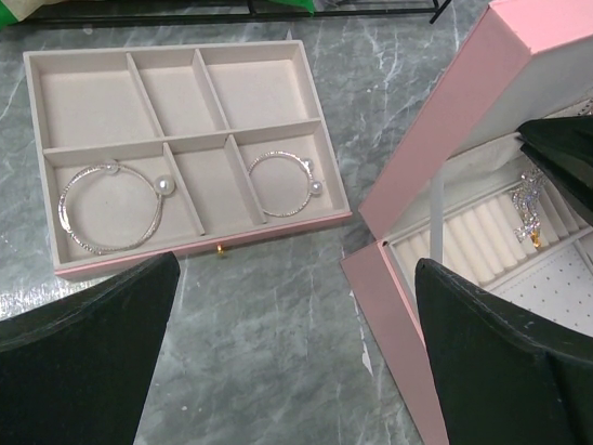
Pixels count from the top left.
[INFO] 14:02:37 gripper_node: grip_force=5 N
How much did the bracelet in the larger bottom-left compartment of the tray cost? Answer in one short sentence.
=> I can't tell its price from the photo.
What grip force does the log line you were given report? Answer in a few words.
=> 5 N
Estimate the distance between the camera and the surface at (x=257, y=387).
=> About 0.326 m.
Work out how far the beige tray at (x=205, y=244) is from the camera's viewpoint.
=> About 0.318 m.
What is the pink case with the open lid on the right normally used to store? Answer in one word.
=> Jewelry
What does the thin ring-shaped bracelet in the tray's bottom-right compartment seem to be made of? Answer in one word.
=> Metal
